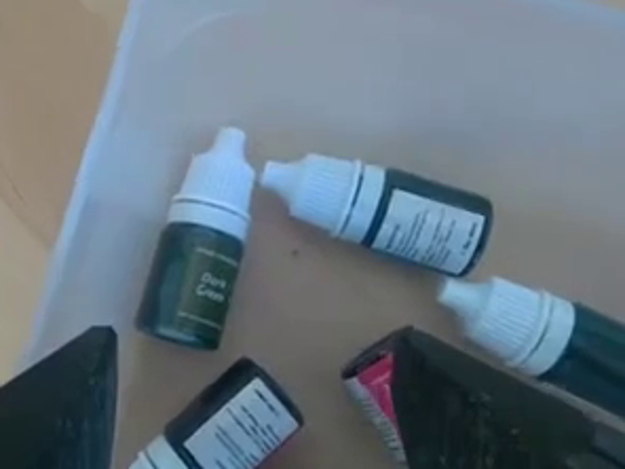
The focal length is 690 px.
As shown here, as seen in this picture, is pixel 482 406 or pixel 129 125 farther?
pixel 129 125

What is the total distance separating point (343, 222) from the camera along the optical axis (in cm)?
15.1

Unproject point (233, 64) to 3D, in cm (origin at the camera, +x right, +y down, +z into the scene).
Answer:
(-2.0, -4.3, 17.2)

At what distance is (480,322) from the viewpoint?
152 millimetres

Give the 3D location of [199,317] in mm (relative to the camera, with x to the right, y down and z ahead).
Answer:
(-24, 17, 139)

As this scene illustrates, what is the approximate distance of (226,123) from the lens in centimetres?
16.7

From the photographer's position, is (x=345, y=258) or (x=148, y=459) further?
(x=345, y=258)

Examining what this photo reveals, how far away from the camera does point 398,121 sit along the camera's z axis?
0.575 ft

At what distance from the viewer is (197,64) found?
0.558ft

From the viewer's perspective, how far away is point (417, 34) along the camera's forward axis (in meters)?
0.182

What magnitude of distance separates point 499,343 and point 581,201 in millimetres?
48

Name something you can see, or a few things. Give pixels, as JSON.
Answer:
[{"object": "clear tub", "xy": [150, 5]}]

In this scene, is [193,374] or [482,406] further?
[193,374]

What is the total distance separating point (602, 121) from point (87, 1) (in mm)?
133

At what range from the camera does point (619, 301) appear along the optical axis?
0.174 m

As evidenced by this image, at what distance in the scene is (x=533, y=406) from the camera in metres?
0.081

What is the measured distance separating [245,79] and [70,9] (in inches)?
1.92

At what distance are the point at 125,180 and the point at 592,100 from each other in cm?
11.8
